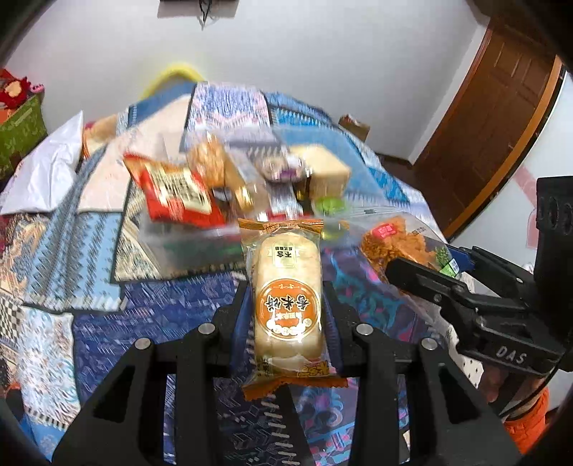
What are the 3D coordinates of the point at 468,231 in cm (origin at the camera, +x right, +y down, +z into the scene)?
(102.9, 0.1, 94.0)

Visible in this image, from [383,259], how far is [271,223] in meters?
0.07

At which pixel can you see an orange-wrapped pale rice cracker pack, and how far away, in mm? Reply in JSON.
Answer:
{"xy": [286, 305], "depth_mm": 100}

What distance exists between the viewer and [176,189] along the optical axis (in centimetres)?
15.9

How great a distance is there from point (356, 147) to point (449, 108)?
5.960 feet

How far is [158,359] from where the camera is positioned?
0.198ft

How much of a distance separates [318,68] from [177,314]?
143.4 centimetres

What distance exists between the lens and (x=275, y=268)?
11.0 cm

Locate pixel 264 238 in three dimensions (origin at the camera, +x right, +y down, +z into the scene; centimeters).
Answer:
(-1.3, 0.4, 12.2)

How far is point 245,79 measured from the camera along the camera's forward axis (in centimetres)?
103.2

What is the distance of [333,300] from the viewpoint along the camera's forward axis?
0.10 m

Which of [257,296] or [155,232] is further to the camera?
[155,232]

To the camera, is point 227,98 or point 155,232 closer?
point 155,232

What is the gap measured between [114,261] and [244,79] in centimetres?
123.9

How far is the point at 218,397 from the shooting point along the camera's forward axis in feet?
0.44

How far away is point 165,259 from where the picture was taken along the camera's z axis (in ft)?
0.60

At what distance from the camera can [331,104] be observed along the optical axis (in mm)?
1314

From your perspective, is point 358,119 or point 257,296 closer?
point 257,296
